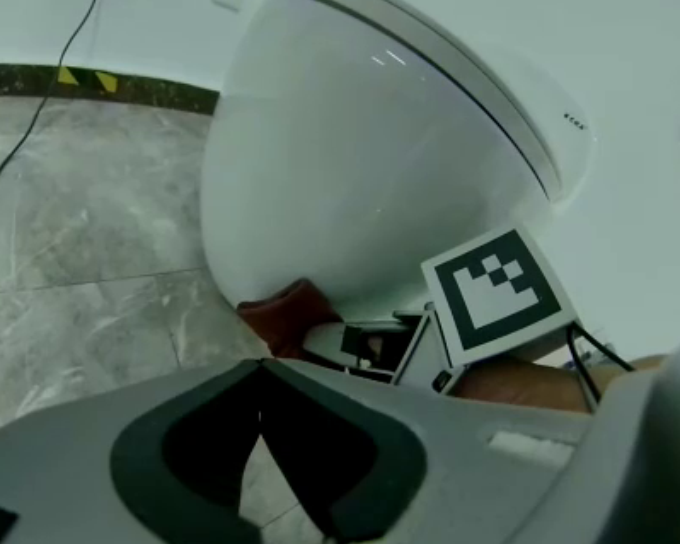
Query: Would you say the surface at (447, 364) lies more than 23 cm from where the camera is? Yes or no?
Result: No
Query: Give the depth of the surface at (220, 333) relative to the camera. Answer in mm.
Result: 378
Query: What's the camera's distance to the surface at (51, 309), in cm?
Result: 21.1
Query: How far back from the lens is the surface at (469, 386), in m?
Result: 0.127
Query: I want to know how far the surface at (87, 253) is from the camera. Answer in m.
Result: 0.277
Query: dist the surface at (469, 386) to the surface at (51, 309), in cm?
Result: 44.9
